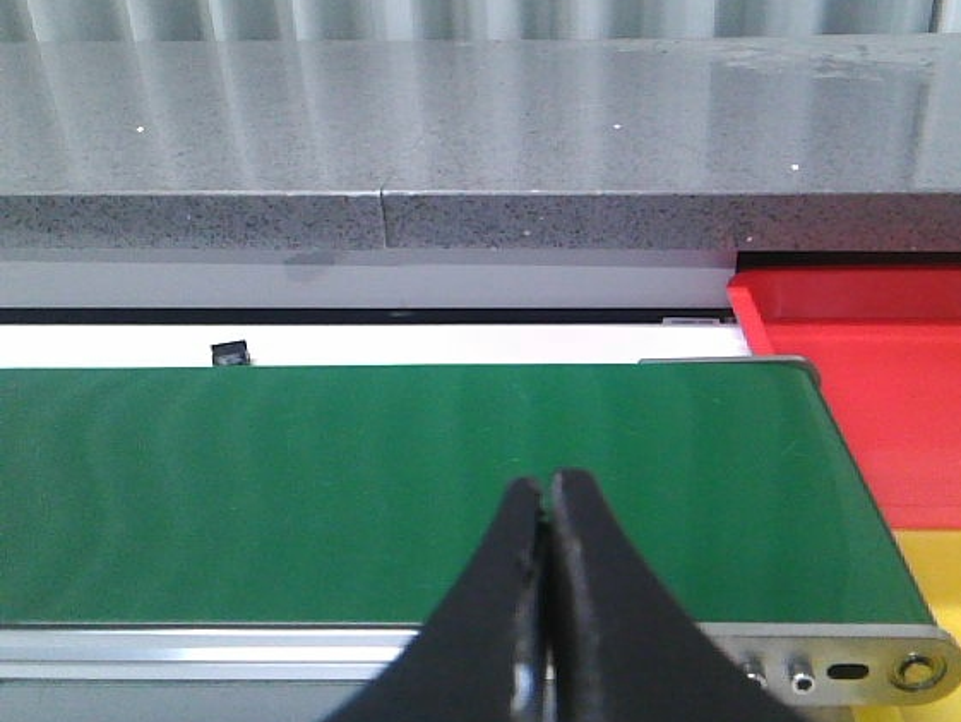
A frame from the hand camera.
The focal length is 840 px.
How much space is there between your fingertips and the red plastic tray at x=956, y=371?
~44.2cm
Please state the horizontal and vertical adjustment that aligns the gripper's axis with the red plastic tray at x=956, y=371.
23.4cm to the right, 13.5cm down
